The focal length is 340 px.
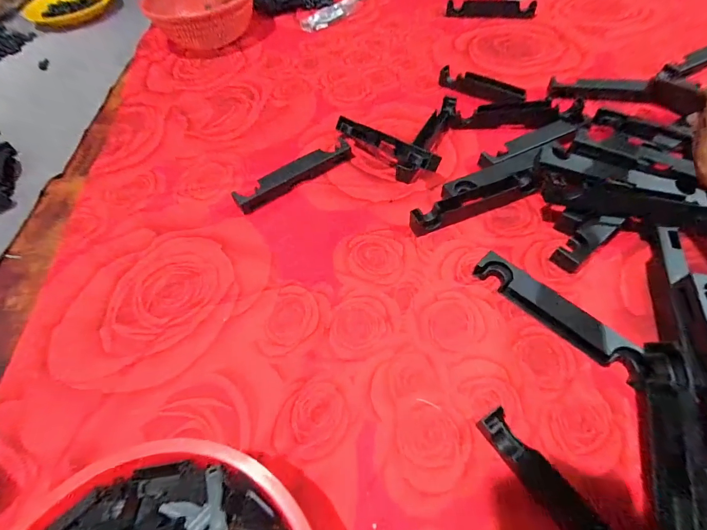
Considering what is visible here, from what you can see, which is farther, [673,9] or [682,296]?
[673,9]

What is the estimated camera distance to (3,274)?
474 millimetres

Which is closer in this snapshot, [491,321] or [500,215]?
[491,321]

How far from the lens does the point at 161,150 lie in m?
0.586

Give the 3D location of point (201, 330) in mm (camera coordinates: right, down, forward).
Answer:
(-177, 76, 390)

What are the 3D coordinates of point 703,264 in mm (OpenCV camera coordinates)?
(421, -1, 405)

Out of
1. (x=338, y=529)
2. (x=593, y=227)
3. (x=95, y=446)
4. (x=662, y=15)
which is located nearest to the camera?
(x=338, y=529)

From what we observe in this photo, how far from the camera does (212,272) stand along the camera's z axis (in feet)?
1.423

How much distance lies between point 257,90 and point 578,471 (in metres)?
0.766

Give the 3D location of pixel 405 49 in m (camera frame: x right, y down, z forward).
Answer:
(0.115, -0.475, 0.738)

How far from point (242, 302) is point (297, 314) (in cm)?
7.4

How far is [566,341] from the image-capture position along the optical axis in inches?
14.25

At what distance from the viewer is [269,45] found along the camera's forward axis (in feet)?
2.562

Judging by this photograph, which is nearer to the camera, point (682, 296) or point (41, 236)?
point (682, 296)

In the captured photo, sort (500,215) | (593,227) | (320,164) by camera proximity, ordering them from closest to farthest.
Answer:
(593,227) < (500,215) < (320,164)

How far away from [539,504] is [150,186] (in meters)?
0.635

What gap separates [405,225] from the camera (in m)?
0.459

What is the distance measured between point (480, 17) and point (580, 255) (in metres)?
0.686

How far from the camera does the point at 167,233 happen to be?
480 millimetres

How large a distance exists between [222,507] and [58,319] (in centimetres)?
33.8

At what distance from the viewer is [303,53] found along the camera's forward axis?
0.752 meters

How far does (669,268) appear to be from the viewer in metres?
0.373

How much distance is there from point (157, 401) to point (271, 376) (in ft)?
0.393
